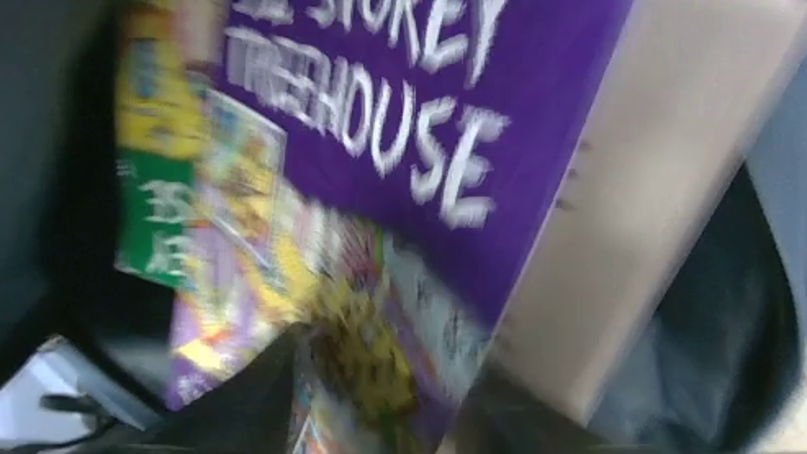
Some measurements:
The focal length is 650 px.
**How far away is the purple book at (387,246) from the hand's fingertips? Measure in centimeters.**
3.6 centimeters

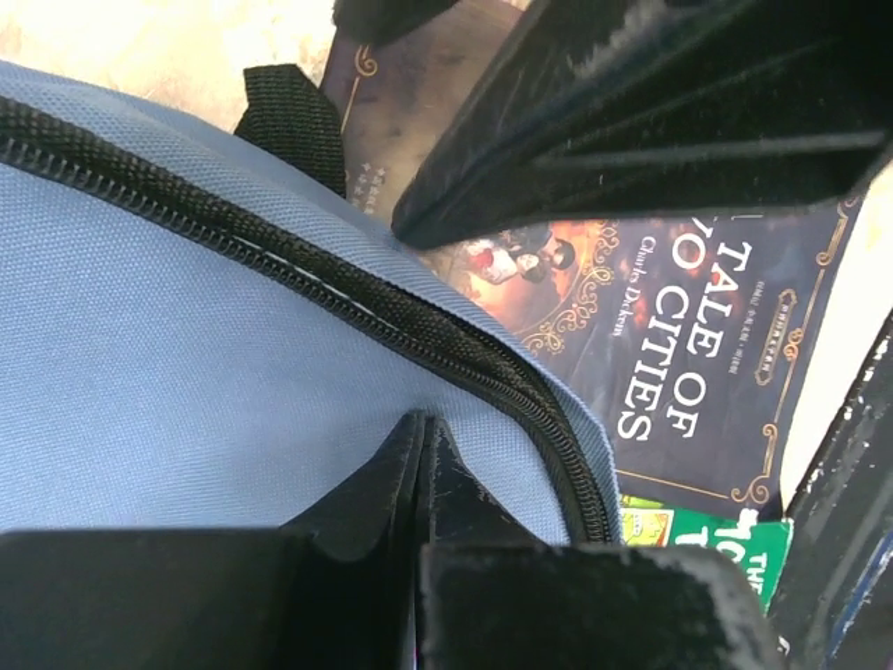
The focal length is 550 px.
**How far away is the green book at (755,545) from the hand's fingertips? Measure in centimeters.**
16.8 centimeters

